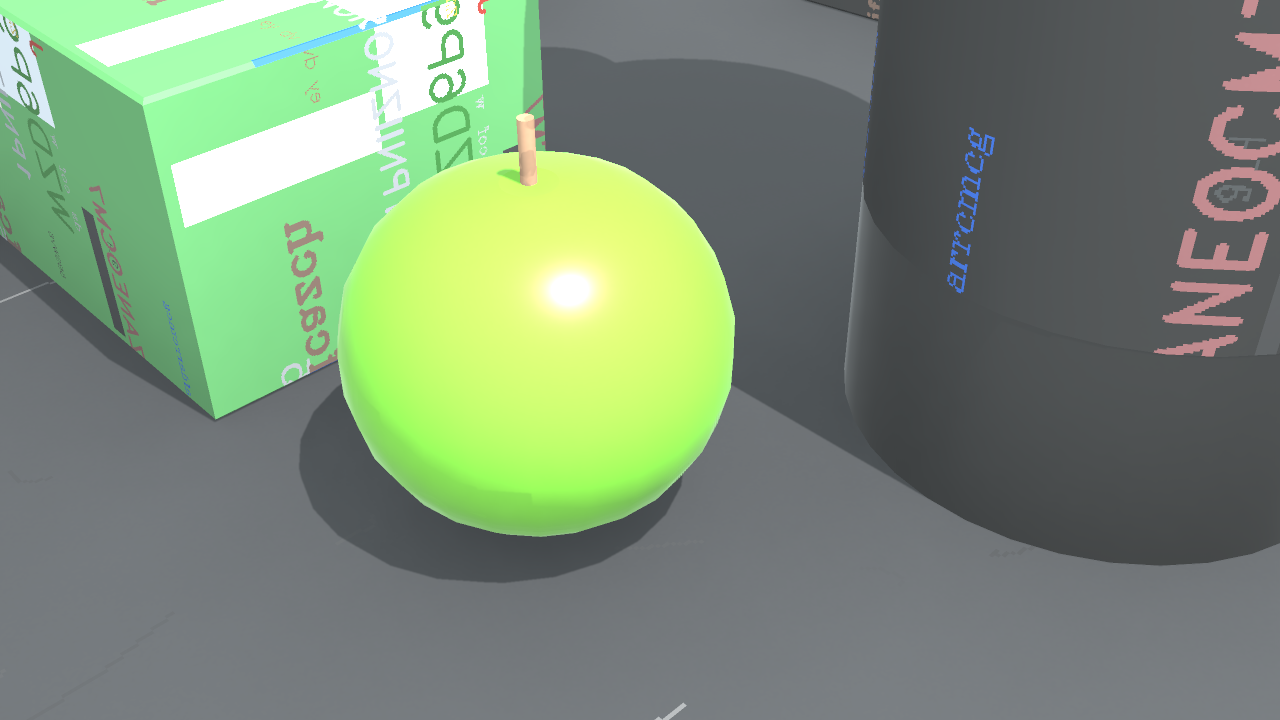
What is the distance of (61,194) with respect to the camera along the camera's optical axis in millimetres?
258

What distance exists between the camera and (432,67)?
24.8 centimetres

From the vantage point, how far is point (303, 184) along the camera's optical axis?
0.785ft

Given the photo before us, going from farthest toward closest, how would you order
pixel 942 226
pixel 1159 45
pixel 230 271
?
pixel 230 271 → pixel 942 226 → pixel 1159 45

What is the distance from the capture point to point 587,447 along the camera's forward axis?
0.193 meters

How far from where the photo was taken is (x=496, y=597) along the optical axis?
0.213 meters

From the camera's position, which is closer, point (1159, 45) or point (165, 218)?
point (1159, 45)

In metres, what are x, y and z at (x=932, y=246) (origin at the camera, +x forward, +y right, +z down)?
(0.209, 0.043, -0.017)

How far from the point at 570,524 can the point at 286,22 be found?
99 mm

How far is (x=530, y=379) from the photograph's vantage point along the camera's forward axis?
0.189 metres

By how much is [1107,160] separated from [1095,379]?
0.034 metres

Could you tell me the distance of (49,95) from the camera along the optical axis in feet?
0.789

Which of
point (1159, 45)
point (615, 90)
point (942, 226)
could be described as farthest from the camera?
point (615, 90)

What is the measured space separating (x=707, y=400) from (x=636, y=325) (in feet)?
0.064

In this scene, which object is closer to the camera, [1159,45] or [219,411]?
[1159,45]

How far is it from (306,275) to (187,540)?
52 mm

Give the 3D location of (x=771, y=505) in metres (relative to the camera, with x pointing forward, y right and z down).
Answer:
(0.230, 0.021, 0.024)

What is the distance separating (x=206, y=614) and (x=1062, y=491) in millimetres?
130

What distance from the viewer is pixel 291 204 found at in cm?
23.9

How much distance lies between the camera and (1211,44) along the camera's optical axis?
6.67 inches

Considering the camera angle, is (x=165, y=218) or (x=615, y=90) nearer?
(x=165, y=218)

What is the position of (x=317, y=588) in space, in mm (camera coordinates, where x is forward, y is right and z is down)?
(215, -49, 35)

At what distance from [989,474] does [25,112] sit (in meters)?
0.180
